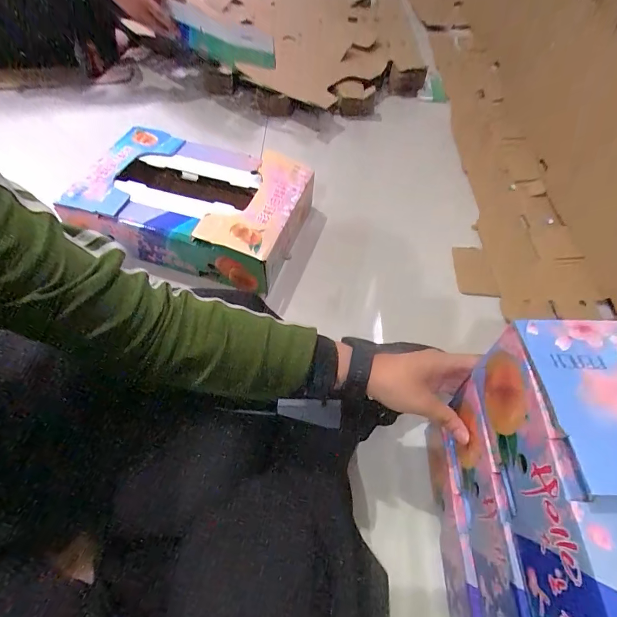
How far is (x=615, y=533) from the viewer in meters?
0.22

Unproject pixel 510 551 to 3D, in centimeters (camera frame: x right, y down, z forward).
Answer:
(15.9, 19.1, 29.5)

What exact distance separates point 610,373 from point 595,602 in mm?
141

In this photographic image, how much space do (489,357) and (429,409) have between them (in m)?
0.09

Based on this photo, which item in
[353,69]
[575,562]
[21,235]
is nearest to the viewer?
[575,562]

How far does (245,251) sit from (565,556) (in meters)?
0.49

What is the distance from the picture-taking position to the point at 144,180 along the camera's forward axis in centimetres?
68.0

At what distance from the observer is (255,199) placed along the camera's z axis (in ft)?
2.13

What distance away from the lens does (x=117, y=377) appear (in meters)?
0.34

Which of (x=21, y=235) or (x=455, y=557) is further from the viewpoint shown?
(x=455, y=557)

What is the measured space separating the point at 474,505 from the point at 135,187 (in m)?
0.68

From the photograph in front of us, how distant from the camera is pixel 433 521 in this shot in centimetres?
47.3

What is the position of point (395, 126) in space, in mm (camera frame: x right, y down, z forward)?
(190, -398, 818)

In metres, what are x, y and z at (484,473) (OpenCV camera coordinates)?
(0.164, 0.154, 0.349)

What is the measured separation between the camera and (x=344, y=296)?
1034 millimetres

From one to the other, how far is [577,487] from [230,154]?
2.397 ft

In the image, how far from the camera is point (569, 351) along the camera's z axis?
0.28 m

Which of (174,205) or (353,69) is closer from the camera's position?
(174,205)

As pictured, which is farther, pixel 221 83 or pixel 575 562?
pixel 221 83

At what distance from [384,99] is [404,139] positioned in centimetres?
9.8

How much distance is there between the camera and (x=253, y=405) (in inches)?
15.34

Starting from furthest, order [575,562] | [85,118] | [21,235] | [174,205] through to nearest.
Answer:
1. [85,118]
2. [174,205]
3. [21,235]
4. [575,562]

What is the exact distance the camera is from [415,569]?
1.459 feet
